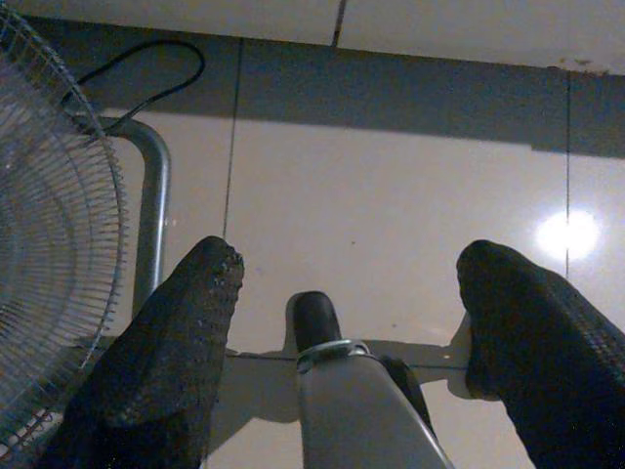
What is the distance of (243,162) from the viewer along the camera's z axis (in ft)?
2.091

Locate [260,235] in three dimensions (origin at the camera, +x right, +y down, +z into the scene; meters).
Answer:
(-0.089, -0.005, 0.632)

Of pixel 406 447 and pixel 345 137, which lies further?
pixel 345 137

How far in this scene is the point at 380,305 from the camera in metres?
0.633

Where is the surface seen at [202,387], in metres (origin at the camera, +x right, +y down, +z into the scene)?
(-0.021, 0.028, 0.075)

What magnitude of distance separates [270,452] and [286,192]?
405 millimetres

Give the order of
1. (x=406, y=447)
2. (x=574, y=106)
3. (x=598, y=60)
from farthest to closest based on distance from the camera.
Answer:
(x=574, y=106), (x=598, y=60), (x=406, y=447)

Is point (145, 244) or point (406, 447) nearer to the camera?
point (406, 447)

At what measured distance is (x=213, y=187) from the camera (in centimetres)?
63.2

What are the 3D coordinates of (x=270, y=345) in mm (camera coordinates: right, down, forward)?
(-73, 167, 623)

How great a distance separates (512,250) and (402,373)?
0.687 ft

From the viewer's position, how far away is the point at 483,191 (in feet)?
2.156

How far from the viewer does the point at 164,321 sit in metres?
0.068

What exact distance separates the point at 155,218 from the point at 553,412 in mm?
607

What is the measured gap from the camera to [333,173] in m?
0.645

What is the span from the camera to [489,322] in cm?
8.6

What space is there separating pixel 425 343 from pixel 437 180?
10.47 inches

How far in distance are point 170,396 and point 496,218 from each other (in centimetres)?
67.8

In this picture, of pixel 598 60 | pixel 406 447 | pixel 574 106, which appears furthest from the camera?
pixel 574 106

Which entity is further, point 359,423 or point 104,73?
point 104,73

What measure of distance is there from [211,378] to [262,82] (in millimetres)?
638

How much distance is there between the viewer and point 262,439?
613 mm

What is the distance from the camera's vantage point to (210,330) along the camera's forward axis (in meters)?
0.080
